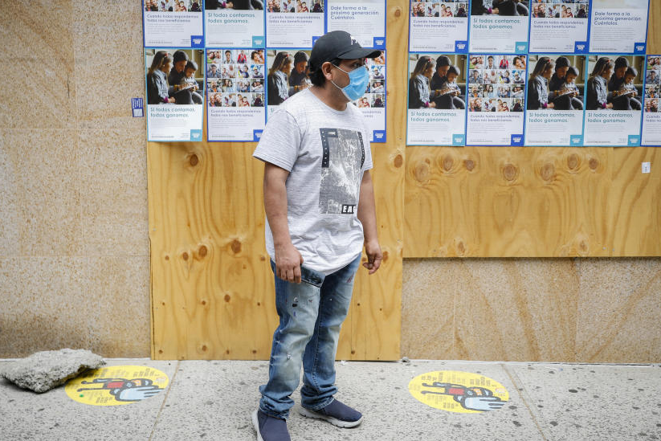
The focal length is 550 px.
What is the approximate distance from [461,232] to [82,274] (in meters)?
2.51

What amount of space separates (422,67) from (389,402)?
6.70 ft

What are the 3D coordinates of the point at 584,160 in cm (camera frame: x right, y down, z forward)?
(164, -39, 360)

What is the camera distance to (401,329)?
3.75 metres

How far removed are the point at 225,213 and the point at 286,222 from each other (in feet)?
3.52

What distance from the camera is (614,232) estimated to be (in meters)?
3.69

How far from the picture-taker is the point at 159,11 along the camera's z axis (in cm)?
331

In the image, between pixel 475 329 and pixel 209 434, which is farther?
pixel 475 329

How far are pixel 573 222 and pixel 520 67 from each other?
1072 mm

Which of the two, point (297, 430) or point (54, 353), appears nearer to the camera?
point (297, 430)

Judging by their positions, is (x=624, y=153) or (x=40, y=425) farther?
(x=624, y=153)

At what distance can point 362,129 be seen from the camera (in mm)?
2808

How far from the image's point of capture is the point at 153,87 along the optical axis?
338cm

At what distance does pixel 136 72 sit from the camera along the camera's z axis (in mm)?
3394

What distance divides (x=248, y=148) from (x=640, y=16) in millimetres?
2599

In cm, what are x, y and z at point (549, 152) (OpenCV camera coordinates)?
(141, -44, 358)

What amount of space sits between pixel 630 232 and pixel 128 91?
3.38 m

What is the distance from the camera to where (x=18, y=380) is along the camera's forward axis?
321 cm

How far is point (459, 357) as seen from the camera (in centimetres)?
379

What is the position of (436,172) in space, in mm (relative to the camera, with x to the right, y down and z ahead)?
(687, -314, 3584)

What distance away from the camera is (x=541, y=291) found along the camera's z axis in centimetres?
373
